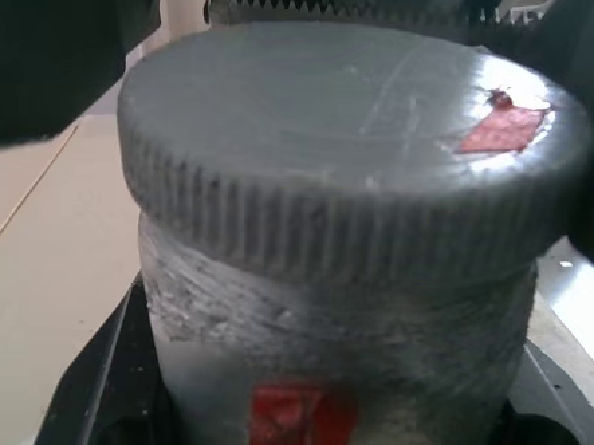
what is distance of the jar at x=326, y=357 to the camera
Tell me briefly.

54 mm, roughly.

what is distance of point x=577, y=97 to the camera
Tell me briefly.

64 mm, roughly.

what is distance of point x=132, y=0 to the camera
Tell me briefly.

78 mm, roughly.

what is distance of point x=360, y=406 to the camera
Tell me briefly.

56 mm, roughly.

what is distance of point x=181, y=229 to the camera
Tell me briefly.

51 mm, roughly.

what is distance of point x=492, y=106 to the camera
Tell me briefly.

60 mm, roughly.

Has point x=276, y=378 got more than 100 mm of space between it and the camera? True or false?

False

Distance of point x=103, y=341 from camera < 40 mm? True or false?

False

